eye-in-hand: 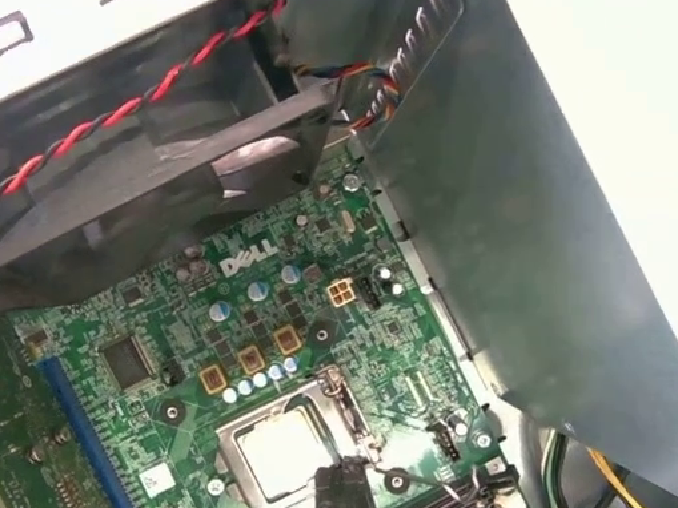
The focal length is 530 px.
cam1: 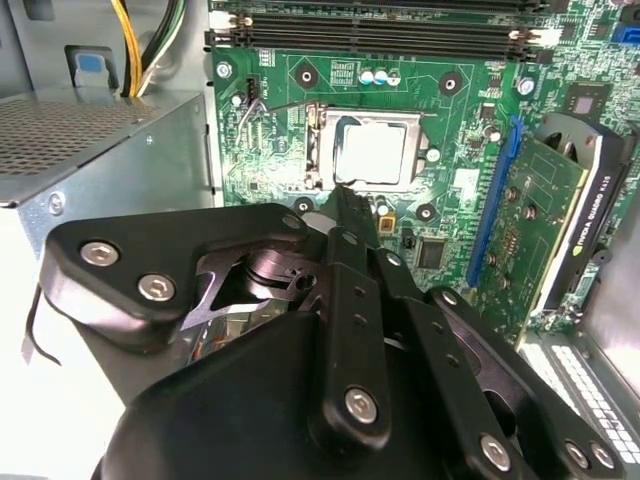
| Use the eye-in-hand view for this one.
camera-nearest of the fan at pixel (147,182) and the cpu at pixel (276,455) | fan |
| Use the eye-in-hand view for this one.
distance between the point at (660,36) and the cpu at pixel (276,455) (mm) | 200 |
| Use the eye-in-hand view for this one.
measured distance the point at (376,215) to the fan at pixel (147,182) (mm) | 160 |
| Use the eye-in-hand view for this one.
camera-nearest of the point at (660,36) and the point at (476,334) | point at (660,36) |
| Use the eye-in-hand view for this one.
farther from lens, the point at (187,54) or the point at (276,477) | point at (276,477) |
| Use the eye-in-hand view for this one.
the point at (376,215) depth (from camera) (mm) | 245 |
